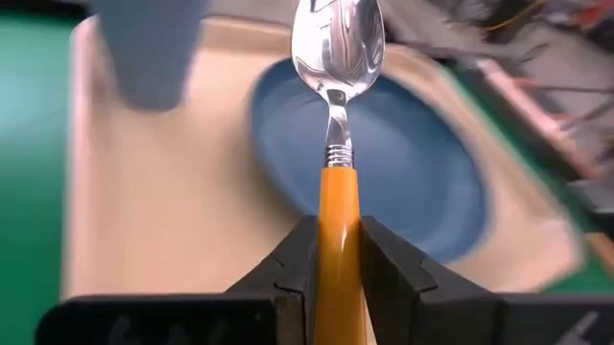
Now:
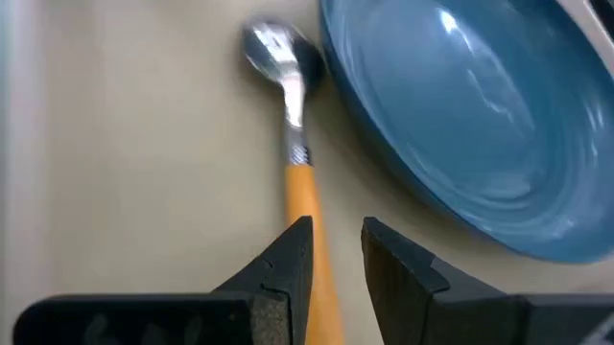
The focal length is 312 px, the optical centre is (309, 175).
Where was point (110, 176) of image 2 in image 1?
[113, 218]
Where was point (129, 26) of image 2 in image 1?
[126, 132]
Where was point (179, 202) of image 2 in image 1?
[154, 232]
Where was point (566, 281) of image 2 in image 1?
hidden
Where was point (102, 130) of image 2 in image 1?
[108, 192]
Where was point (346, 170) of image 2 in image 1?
[269, 210]
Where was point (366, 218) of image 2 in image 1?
on the gripper
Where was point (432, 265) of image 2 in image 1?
on the gripper
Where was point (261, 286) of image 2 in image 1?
on the gripper
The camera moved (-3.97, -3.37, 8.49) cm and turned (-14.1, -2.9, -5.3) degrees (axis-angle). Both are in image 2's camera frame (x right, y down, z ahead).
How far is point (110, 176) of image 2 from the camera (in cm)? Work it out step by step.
Same point in image 1: (113, 218)
Lens distortion: small
Corrected for the turn = (113, 218) rotated by (14.1, 2.9, 5.3) degrees = (134, 124)
Shift in y = 124 - 176 = -52 px
Pixels from centre = 124 - 175 = -51 px
Depth = (focal length * move down - pixels from centre * move ahead) / shift = (312 * (-3.37) - (-51) * 8.49) / (-52) = (-1051.44 - (-432.99)) / (-52) = -618.45 / (-52) = 11.9 cm
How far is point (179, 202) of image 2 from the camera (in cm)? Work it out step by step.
Same point in image 1: (154, 232)
Lens distortion: small
Corrected for the turn = (154, 232) rotated by (14.1, 2.9, 5.3) degrees = (174, 141)
Shift in y = 141 - 202 = -61 px
Pixels from centre = 141 - 175 = -34 px
Depth = (focal length * move down - pixels from centre * move ahead) / shift = (312 * (-3.37) - (-34) * 8.49) / (-61) = (-1051.44 - (-288.66)) / (-61) = -762.78 / (-61) = 12.5 cm
